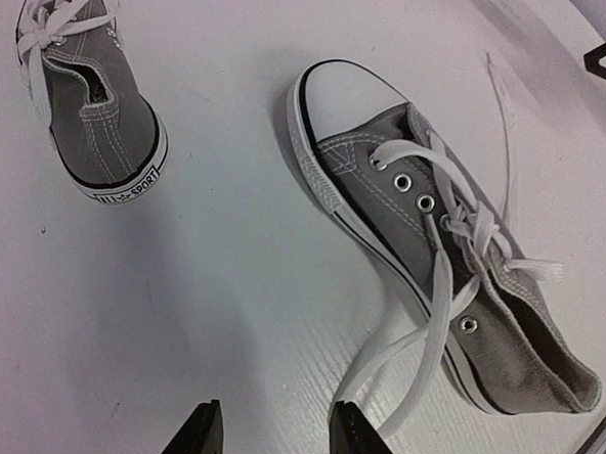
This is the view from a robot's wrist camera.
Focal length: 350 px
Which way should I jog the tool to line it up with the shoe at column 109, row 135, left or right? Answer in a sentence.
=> To grasp the shoe at column 109, row 135, the jaws have to slide left.
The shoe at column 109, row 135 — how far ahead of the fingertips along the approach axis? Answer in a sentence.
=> Projected onto the approach axis, the distance from the fingertips to the shoe at column 109, row 135 comes to 8.4 centimetres.
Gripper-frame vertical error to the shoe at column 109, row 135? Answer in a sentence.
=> The up/down offset of the shoe at column 109, row 135 from the tool axis, in the gripper's own frame, is 6.9 centimetres up.
